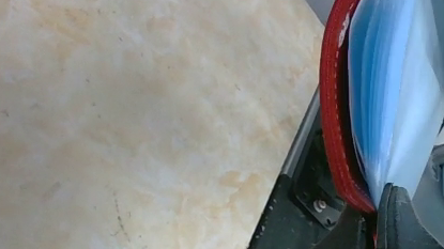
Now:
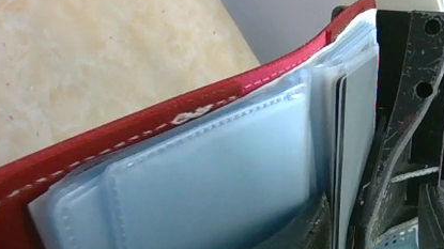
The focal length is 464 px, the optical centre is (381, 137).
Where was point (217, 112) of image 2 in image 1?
moved
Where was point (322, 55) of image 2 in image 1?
moved
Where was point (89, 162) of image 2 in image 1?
moved
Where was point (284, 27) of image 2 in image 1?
out of view
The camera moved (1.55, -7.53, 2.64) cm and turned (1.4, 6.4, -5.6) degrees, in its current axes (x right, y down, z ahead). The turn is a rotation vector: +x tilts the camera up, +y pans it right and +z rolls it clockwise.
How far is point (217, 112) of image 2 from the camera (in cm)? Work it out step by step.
Same point in image 1: it moved, so can't triangulate
Depth ≈ 10.7 cm
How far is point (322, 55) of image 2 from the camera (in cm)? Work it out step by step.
Same point in image 1: it moved, so can't triangulate
Depth ≈ 13.5 cm
